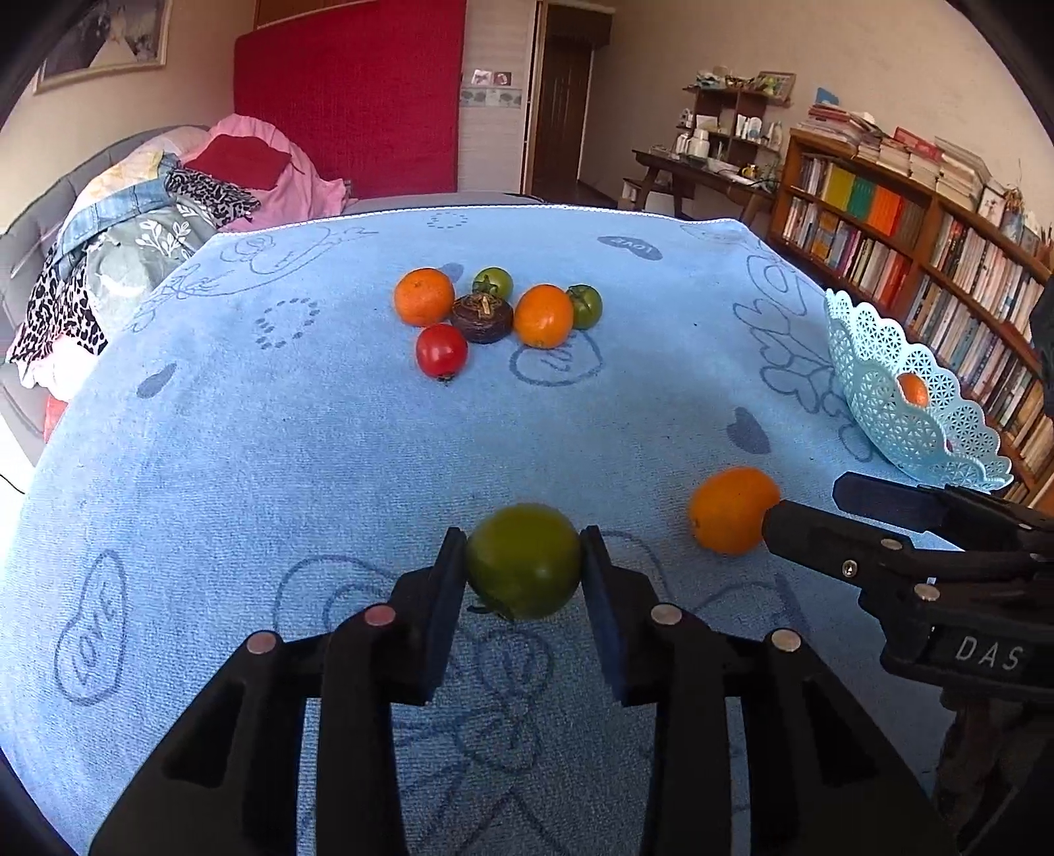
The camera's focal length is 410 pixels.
**I'm about to grab the small red tomato at (x=441, y=346). How wide is it? Use a full sentence.**
The breadth of the small red tomato at (x=441, y=346) is about 29 millimetres.

**How far apart, point to point, are the small red tomato at (x=441, y=346) and the blue towel at (x=257, y=455)? Use a full sentence.**
A straight line from the small red tomato at (x=441, y=346) to the blue towel at (x=257, y=455) would be 110 millimetres long.

**Who is nearer to the camera, the green tomato at (x=587, y=301) or the small red tomato at (x=441, y=346)? Use a full sentence.**
Comparing the green tomato at (x=587, y=301) with the small red tomato at (x=441, y=346), the nearer to the camera is the small red tomato.

